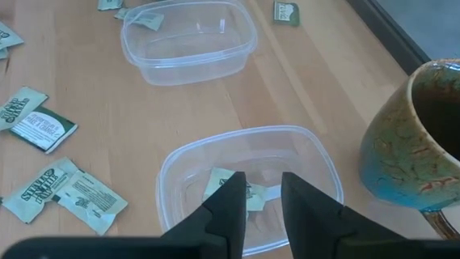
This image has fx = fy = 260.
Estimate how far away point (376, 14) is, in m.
0.385
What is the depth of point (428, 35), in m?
0.406
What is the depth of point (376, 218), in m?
0.254
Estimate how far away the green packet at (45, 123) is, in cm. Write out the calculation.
True size ≈ 4.0 cm
Edges: (33, 145), (53, 111)
Size in pixels = √((53 − 33)² + (145 − 111)²) = 39 px
Distance = focal length × true size ÷ size in pixels = 260 × 4.0 ÷ 39 = 26.7 cm
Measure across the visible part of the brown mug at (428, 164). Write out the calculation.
True size ≈ 13.2 cm
Edges: (428, 62), (428, 220)
Size in pixels = 220 − 62 = 158 px
